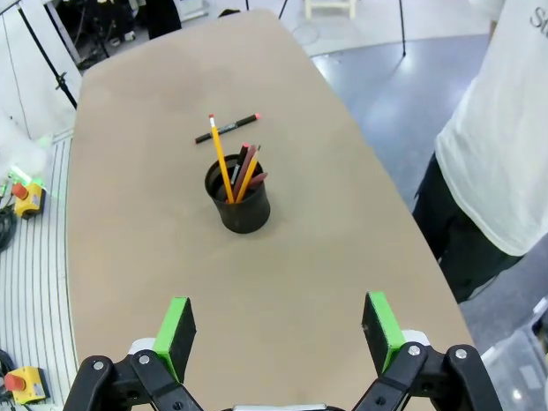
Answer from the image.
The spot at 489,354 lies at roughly 41.6 inches from the camera.
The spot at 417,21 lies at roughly 96.0 inches from the camera.
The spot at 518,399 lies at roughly 37.9 inches from the camera.
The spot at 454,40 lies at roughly 90.6 inches from the camera.
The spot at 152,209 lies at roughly 21.3 inches from the camera.
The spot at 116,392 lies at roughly 3.4 inches from the camera.
